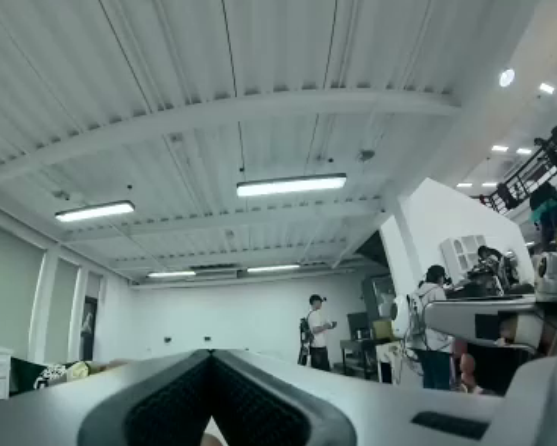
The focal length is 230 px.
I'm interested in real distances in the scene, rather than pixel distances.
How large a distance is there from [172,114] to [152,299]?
492.2cm

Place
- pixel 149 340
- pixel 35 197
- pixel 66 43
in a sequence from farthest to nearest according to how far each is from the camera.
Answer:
pixel 149 340
pixel 35 197
pixel 66 43

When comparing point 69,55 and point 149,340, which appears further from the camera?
point 149,340

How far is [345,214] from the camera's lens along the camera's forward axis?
3583mm

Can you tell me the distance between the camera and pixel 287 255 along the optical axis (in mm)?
5230

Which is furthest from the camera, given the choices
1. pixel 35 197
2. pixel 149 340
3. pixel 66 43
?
pixel 149 340

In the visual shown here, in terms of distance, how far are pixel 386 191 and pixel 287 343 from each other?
3.95 metres

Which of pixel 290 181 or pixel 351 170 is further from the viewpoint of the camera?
pixel 351 170

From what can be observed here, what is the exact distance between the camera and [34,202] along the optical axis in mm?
2098

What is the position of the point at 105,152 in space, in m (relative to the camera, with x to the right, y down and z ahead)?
(-1.704, -0.766, 1.851)

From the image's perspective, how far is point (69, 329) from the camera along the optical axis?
2.98 m

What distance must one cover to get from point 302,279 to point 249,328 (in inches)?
71.14

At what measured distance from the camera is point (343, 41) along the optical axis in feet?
4.85

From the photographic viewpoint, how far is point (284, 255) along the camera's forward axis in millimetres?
5202

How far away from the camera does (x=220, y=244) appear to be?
451.6 centimetres

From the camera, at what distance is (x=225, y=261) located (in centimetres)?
492.7

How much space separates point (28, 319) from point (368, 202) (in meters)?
5.89

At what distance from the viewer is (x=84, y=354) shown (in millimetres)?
3324

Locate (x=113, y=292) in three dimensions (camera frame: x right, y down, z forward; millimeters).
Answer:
(-3931, 1692, 4439)

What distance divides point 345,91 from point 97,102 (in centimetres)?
202.2

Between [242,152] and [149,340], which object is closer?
[242,152]

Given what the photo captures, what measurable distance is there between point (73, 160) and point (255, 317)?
4.90 meters

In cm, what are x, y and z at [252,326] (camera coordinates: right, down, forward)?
(-53.6, 248.4, 517.0)
